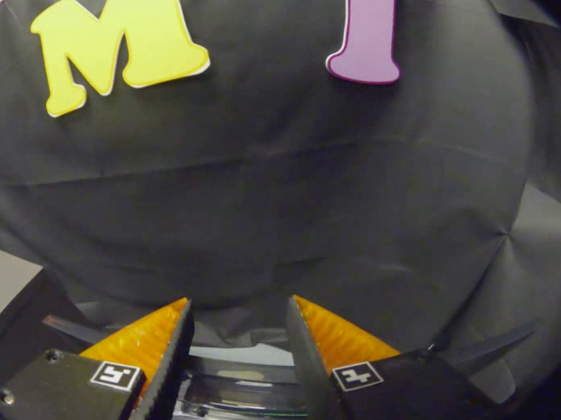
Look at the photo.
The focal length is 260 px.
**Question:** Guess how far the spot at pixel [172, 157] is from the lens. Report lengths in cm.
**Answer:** 44.2

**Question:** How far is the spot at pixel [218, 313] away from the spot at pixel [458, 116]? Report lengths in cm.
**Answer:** 90.7

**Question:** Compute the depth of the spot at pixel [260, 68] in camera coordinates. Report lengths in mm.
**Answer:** 344

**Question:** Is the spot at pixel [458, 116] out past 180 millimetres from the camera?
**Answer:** Yes.

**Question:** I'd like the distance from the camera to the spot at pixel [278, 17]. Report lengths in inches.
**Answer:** 11.2

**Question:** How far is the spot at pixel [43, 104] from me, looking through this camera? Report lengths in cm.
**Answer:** 32.9

